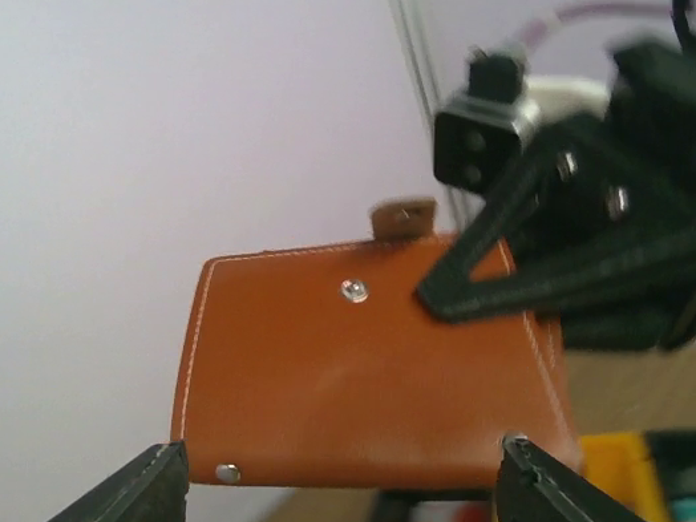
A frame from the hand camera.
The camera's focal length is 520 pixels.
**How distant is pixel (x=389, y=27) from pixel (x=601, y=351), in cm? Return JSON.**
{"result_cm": 74.3}

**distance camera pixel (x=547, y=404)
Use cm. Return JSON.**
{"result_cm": 13.1}

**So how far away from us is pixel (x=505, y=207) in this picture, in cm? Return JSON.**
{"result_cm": 16.5}

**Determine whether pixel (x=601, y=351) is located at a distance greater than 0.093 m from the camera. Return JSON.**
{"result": true}

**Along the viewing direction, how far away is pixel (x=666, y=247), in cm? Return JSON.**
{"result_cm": 14.2}

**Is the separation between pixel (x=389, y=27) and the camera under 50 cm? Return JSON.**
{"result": false}

